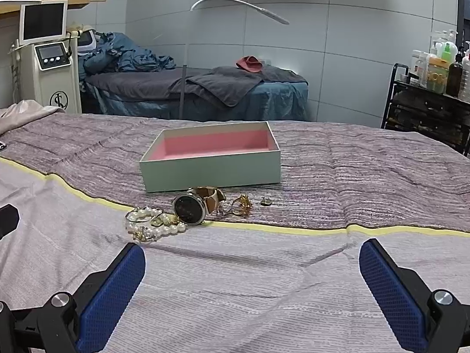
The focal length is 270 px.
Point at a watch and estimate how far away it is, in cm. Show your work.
Pixel: (196, 204)
Endpoints: (187, 190), (208, 214)
Size in pixels = √((208 - 187)² + (214 - 190)²) = 32 px
True size ≈ 3.5 cm
Distance = focal length · true size / size in pixels = 270 · 3.5 / 32 = 29.5 cm
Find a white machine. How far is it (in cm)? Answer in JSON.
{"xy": [45, 67], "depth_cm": 112.7}
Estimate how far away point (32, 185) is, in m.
0.345
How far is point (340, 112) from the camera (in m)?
1.498
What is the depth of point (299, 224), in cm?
29.4
